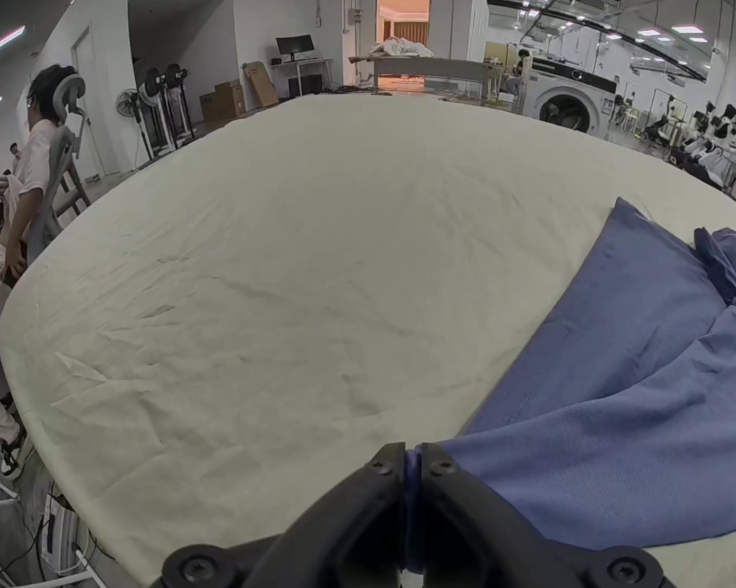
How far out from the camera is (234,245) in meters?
0.26

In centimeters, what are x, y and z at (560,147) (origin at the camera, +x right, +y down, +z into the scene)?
(40.5, -33.5, 51.8)

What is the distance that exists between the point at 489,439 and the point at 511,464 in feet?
0.05

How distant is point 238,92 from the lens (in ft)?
13.39

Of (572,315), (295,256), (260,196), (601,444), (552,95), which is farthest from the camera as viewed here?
(552,95)

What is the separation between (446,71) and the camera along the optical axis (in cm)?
153.8

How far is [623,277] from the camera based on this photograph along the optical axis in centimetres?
20.7

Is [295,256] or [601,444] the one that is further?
[295,256]

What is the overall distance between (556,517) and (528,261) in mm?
203

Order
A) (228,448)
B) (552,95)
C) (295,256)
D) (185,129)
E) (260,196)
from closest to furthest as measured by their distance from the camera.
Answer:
(228,448) → (295,256) → (260,196) → (552,95) → (185,129)

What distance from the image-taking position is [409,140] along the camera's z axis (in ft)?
1.57

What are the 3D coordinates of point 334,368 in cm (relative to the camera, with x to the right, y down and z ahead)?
(-2.0, 4.1, 16.5)

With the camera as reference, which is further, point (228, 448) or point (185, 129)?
point (185, 129)

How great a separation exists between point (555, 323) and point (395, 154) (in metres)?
0.34

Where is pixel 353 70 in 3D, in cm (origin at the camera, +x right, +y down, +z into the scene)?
(-50.9, -496.2, 553.0)

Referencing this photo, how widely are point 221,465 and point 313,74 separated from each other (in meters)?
6.67

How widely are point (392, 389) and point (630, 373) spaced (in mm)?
157

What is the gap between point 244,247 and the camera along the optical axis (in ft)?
0.84

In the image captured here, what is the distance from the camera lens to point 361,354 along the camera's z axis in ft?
0.56

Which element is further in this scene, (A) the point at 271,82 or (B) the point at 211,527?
(A) the point at 271,82

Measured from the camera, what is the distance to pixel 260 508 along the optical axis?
0.367ft

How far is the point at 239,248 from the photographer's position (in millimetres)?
255

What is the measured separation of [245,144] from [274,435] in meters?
0.56
